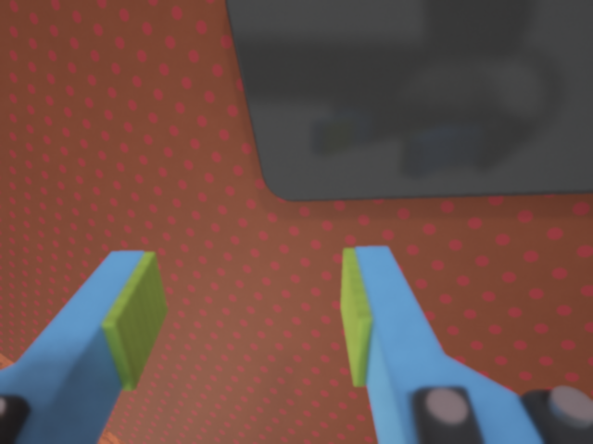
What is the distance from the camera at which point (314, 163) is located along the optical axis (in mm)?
131

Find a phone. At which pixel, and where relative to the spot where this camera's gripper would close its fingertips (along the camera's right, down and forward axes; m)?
(418, 96), offset (0.044, -0.049, 0.023)

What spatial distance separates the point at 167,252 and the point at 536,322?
15.5 cm

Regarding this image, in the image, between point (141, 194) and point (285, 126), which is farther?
point (141, 194)

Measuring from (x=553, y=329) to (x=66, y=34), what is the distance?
0.694ft

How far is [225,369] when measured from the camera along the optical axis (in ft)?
0.690

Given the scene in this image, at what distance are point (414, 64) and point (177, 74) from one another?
0.085 meters

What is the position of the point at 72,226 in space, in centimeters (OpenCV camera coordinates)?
(-11.6, 0.2, 20.5)

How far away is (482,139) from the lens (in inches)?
4.33

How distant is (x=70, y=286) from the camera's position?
0.229 metres

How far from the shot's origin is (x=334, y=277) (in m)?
0.159

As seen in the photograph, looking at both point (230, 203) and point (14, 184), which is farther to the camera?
point (14, 184)

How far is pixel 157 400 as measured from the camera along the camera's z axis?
24.9 centimetres

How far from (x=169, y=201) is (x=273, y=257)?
0.053 metres

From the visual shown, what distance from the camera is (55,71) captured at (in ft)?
0.542

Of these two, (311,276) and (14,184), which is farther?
(14,184)

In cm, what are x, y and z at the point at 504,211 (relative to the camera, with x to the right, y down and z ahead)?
(6.6, -0.3, 12.4)

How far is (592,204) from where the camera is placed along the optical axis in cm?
11.5
